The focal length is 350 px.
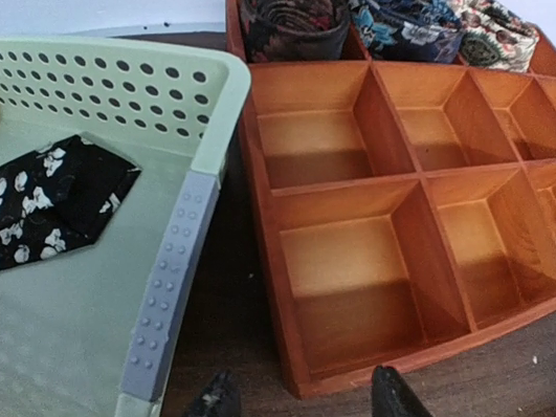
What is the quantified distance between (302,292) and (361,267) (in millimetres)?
38

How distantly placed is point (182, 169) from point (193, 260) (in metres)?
0.11

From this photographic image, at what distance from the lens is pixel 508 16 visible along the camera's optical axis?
225mm

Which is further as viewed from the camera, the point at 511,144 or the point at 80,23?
the point at 80,23

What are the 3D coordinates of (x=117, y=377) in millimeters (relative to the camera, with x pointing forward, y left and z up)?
(160, 86, -89)

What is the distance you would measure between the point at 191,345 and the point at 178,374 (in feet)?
0.06

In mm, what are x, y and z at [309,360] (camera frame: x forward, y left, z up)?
(175, -16, -81)

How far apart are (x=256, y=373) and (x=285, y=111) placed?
0.549 feet

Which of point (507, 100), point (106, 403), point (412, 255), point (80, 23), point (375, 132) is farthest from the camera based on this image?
point (80, 23)

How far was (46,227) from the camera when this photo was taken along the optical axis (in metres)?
0.18

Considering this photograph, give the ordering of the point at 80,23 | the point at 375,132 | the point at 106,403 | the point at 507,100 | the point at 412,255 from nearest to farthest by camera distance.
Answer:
the point at 106,403 → the point at 412,255 → the point at 375,132 → the point at 507,100 → the point at 80,23

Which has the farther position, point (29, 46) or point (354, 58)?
point (354, 58)

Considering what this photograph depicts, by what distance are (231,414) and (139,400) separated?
30 mm

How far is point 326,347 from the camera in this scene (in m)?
0.18

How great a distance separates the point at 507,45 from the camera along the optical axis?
0.21m

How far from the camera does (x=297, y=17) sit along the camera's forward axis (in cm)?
22.4

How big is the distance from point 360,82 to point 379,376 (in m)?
0.19

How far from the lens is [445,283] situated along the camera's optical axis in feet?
0.53

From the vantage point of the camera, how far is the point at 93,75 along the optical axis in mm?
174

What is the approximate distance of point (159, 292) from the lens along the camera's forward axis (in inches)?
4.14

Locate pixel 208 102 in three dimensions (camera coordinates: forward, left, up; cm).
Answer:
(17.6, 3.6, 5.5)

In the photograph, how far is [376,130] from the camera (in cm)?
21.3

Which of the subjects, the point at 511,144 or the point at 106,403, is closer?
the point at 106,403
